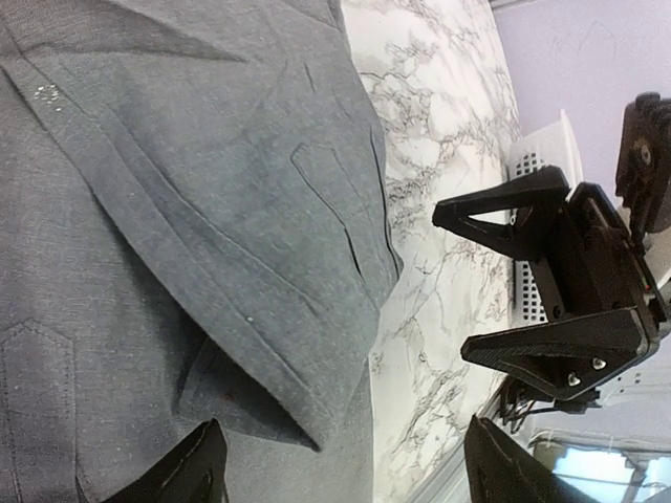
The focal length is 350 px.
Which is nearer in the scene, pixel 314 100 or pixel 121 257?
pixel 121 257

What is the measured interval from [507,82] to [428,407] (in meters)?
0.595

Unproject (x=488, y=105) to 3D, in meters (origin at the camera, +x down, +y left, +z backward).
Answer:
(-0.220, -0.210, -0.447)

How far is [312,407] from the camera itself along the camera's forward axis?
0.336 feet

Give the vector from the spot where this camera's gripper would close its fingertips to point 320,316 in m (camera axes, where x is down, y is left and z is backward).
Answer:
(-0.034, 0.008, -0.022)

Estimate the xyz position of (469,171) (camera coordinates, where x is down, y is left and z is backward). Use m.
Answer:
(-0.096, -0.140, -0.365)

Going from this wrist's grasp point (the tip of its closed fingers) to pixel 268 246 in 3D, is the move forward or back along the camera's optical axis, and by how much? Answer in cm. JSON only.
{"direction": "forward", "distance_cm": 2.1}

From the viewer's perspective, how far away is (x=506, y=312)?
451 mm

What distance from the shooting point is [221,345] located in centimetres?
9.9

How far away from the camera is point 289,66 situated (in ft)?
0.488

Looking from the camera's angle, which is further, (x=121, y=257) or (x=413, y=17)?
(x=413, y=17)

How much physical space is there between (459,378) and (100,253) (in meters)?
0.329

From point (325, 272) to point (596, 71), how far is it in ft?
2.504

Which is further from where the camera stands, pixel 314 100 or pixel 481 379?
pixel 481 379

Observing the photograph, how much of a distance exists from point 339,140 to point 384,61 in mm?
149

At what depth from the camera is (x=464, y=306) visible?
33.9 cm

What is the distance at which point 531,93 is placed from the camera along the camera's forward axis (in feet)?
2.031

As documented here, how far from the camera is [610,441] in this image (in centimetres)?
56.1

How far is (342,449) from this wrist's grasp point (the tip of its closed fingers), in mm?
109

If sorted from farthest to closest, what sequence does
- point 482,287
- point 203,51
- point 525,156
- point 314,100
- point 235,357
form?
point 525,156 > point 482,287 > point 314,100 > point 203,51 > point 235,357

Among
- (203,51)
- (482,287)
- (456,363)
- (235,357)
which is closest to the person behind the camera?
(235,357)

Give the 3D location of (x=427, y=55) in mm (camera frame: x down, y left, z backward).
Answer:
(-207, -86, -312)

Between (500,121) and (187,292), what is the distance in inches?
21.15

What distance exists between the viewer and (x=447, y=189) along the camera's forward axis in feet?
1.040

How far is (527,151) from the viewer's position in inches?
17.75

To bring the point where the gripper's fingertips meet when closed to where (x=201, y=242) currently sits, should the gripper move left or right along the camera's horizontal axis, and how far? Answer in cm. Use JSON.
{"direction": "left", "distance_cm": 4.6}

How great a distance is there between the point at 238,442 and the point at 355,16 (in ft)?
0.945
